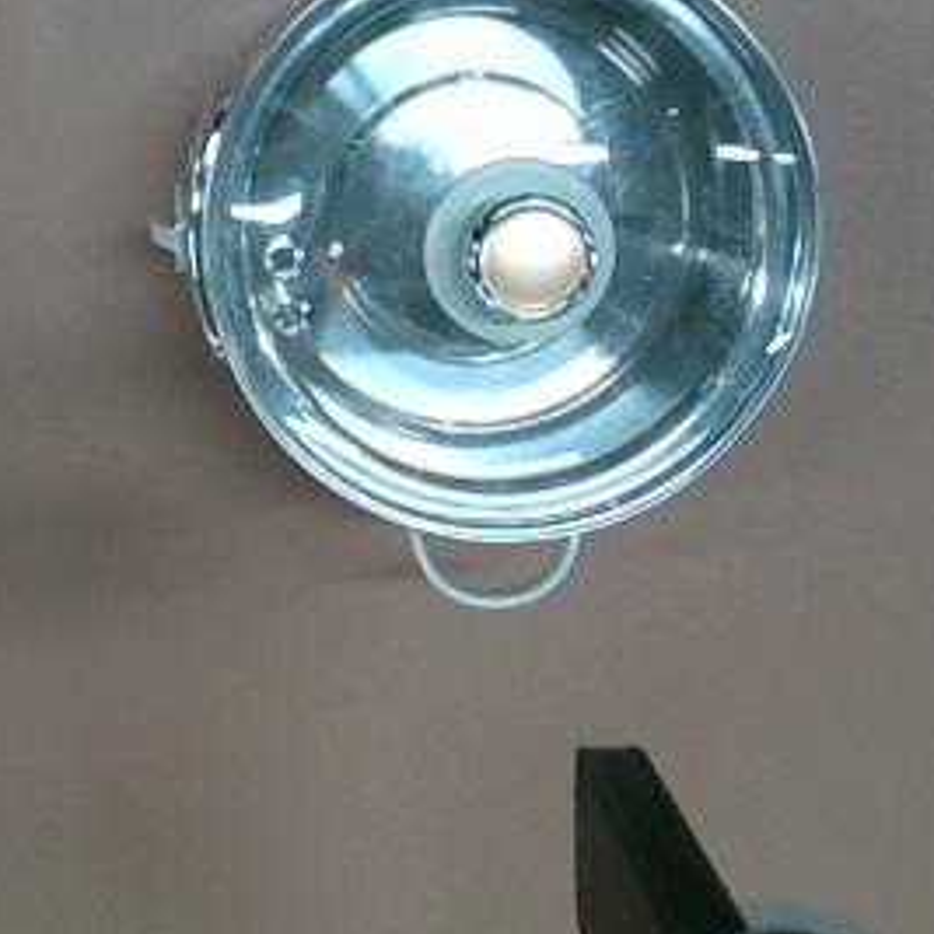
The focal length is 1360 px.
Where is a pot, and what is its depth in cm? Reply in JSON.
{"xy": [494, 225], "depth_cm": 47.9}
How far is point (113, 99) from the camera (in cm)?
65.3
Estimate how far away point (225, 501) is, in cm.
67.9
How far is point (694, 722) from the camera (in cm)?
68.9
